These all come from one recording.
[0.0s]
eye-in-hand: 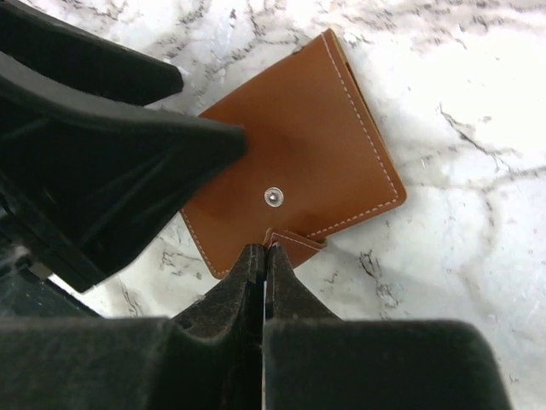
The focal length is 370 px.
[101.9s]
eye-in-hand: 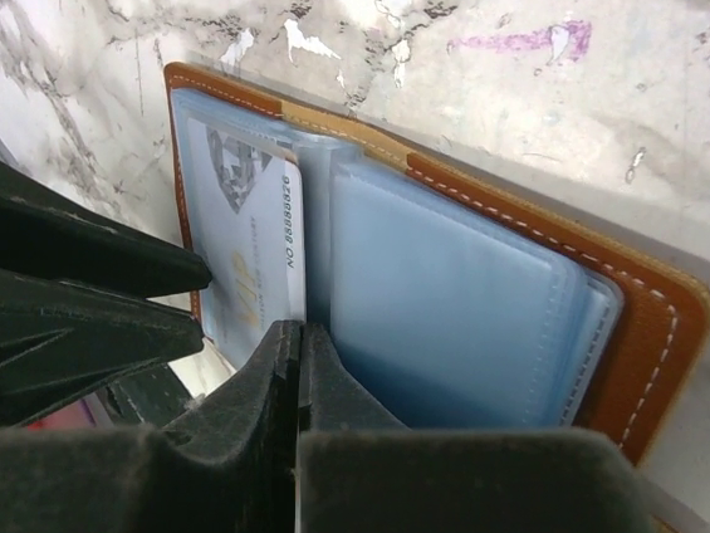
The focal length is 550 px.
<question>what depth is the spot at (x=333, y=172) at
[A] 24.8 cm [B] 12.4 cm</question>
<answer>B</answer>
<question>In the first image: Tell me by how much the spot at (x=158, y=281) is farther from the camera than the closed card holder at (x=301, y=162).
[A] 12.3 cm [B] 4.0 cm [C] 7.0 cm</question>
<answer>C</answer>
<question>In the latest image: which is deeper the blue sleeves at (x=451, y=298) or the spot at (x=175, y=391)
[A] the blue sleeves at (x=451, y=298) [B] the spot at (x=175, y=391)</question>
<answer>B</answer>
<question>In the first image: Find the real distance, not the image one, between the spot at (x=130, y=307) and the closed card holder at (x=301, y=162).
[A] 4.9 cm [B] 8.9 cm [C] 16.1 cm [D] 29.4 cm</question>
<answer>C</answer>
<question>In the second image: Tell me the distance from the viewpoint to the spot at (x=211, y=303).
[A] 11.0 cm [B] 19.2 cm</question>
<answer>B</answer>
